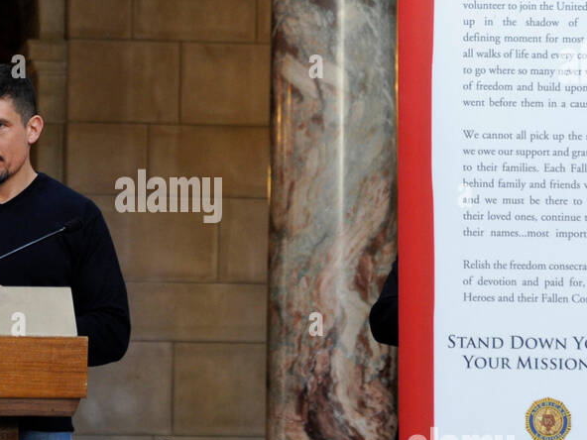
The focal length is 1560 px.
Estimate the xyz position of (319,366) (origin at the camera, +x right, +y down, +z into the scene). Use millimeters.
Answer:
(93, 522, 5589)

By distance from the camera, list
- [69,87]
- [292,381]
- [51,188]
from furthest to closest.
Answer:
[69,87], [292,381], [51,188]

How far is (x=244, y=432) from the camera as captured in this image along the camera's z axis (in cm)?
915

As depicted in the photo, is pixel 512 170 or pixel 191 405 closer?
pixel 512 170

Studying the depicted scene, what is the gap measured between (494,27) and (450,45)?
143 mm

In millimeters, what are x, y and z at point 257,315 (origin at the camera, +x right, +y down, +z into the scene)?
(-213, 564, 9208)

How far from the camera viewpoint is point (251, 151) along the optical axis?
9.30m

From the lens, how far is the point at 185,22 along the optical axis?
9270 millimetres

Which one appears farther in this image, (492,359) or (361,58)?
(361,58)

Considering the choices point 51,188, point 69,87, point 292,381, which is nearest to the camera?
point 51,188

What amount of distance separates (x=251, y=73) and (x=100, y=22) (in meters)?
0.94

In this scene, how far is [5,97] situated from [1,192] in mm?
299

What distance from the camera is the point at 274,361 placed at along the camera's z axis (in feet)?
18.8

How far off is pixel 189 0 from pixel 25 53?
103cm

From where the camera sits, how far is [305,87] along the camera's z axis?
5.73 metres

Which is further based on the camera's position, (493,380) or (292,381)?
(292,381)

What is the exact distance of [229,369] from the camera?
916cm

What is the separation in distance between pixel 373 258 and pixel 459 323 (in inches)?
36.7

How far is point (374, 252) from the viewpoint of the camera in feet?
18.7

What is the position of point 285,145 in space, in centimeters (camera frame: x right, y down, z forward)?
(-3, -27, 576)

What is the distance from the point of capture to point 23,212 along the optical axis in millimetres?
4538

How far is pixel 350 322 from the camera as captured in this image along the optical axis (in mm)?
5619

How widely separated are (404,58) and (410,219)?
1.63 ft
